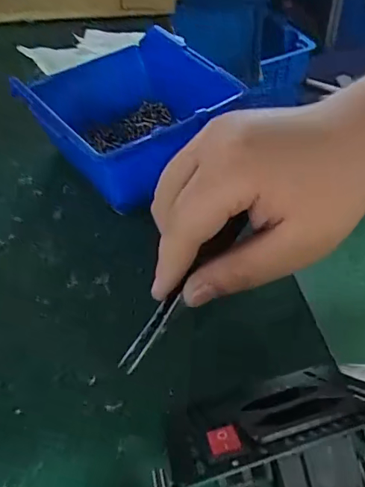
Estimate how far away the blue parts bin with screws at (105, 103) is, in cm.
35.0
